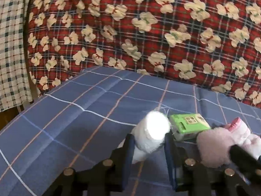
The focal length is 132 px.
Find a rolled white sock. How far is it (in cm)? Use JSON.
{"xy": [150, 133], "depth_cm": 10.8}
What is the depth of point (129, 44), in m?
0.406
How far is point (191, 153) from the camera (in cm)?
19.7
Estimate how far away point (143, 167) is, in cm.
16.5
